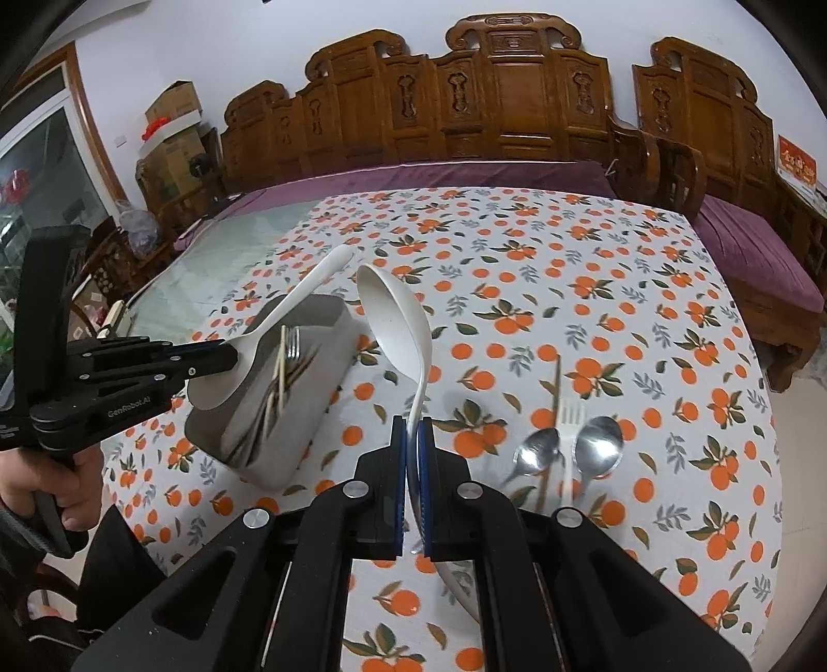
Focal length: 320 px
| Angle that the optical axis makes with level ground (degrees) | 45 |
